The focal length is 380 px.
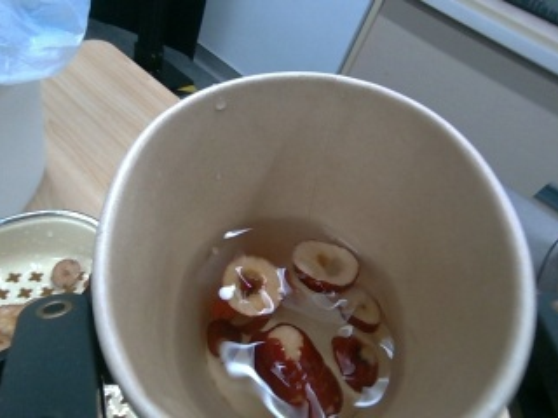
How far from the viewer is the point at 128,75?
553 mm

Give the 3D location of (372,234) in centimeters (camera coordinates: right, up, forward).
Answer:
(2.9, -0.8, 12.2)

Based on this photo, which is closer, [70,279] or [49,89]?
[70,279]

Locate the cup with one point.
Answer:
[410,175]

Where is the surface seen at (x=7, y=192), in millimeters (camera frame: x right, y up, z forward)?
(-229, 14, 303)

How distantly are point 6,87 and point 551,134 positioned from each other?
137.5cm

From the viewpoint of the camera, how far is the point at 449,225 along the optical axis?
0.289 feet

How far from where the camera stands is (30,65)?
220 millimetres

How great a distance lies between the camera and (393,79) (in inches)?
55.11

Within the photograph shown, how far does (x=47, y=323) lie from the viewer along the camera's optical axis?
0.062 m

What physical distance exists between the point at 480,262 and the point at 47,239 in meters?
0.219

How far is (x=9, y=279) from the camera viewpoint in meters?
0.203

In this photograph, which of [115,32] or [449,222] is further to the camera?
[115,32]

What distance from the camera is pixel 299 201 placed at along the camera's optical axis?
0.428ft

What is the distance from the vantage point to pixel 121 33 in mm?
1624

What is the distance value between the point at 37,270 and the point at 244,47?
5.474 ft

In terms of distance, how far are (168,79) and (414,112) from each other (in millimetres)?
1773
